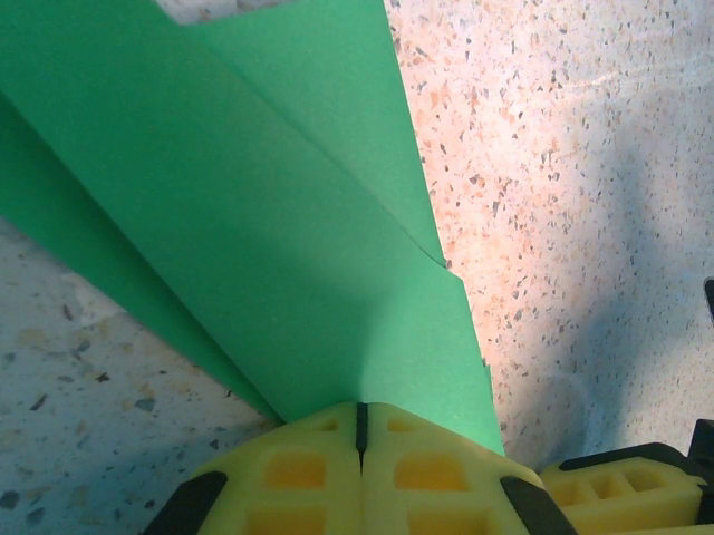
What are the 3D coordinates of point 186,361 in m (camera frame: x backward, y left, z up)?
(-0.072, 0.028, -0.016)

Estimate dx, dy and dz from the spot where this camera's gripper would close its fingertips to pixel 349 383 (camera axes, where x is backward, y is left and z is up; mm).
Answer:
(1, 3, 10)

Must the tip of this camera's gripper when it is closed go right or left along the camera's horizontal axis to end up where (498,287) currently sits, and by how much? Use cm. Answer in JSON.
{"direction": "right", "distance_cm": 3.9}

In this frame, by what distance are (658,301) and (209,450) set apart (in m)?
0.22

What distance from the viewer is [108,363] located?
65 millimetres

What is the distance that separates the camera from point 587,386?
169 mm

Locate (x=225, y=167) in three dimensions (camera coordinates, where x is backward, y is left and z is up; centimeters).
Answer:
(-6.8, 2.1, 1.6)

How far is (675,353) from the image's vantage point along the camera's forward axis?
0.23 metres

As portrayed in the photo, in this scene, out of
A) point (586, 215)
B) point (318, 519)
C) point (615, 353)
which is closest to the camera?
point (318, 519)

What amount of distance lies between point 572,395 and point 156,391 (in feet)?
0.49

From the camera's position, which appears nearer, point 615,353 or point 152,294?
point 152,294

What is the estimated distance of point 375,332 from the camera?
9.4 cm

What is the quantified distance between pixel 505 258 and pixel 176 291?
0.297 feet

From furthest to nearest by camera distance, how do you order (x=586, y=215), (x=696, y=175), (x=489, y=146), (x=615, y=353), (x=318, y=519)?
(x=696, y=175) > (x=615, y=353) > (x=586, y=215) > (x=489, y=146) > (x=318, y=519)

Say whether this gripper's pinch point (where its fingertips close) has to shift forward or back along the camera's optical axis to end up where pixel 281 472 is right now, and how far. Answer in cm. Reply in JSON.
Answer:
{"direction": "back", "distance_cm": 2.1}

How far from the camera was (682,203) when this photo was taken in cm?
21.0

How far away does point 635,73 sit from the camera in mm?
160

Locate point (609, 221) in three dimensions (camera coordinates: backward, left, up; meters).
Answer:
(-0.162, -0.095, 0.017)

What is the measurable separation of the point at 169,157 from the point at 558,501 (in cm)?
15.4

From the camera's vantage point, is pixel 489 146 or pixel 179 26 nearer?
pixel 179 26

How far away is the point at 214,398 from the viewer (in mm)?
76

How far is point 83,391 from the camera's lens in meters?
0.06

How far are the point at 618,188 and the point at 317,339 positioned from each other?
0.14m

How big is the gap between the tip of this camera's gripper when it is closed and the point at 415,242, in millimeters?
42

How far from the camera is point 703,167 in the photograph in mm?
222

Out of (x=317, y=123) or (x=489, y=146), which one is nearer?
(x=317, y=123)

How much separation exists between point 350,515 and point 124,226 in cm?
5.0
